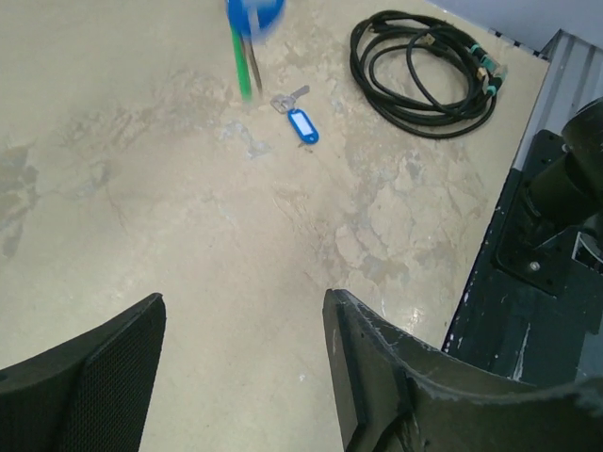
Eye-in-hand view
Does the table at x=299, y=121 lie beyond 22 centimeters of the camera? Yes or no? Yes.
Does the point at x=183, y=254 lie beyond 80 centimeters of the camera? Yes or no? No.
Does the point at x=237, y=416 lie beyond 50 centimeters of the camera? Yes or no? No.
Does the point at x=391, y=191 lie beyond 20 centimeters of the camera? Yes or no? Yes.
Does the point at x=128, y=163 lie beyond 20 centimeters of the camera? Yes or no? Yes.
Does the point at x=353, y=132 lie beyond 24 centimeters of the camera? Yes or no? Yes.
